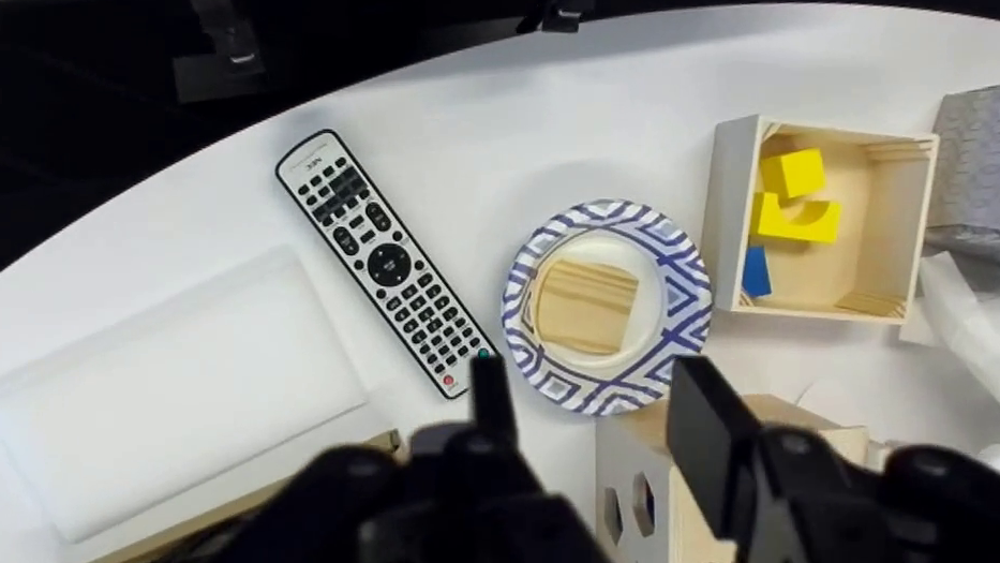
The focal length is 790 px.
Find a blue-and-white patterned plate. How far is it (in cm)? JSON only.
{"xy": [613, 232], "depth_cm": 56.7}
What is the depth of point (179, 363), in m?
0.552
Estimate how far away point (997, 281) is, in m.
0.600
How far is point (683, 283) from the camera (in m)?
0.567
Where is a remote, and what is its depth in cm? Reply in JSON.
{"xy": [332, 189], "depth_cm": 53.0}
